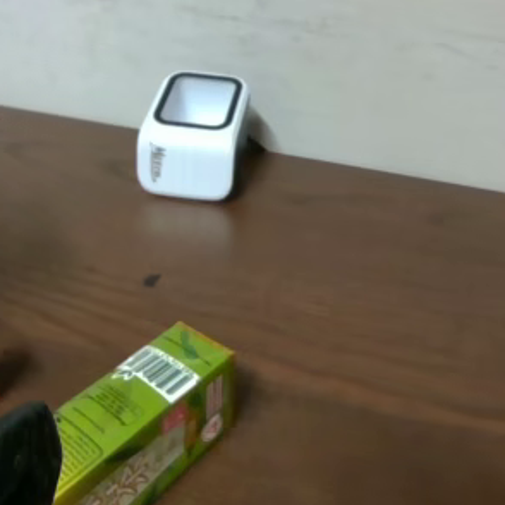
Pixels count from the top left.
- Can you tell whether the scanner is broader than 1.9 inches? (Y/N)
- Y
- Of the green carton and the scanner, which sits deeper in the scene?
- the scanner
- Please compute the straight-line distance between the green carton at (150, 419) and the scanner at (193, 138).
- approx. 11.9 inches
